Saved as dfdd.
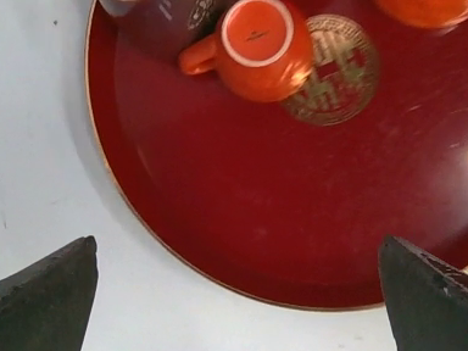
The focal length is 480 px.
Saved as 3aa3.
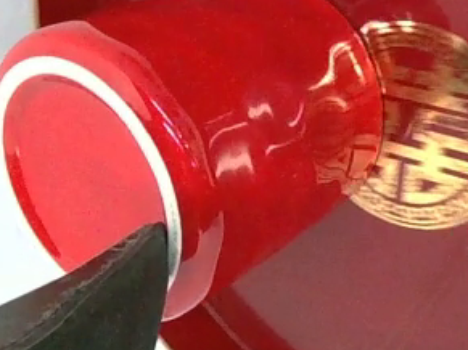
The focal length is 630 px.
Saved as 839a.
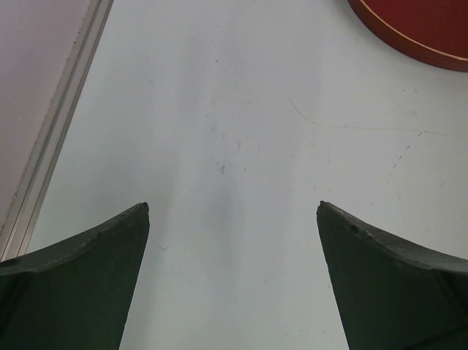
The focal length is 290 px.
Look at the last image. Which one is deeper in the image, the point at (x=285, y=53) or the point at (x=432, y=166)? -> the point at (x=285, y=53)
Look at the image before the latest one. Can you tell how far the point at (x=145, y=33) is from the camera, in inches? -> ~6.2 inches
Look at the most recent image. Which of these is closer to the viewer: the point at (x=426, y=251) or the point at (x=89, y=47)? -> the point at (x=426, y=251)
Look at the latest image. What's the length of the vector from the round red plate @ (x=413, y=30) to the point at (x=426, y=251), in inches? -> ~13.2 inches
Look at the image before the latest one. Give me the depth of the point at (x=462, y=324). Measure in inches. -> ~8.4 inches
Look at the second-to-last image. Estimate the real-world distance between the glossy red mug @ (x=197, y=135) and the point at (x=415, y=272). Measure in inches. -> ~4.3 inches
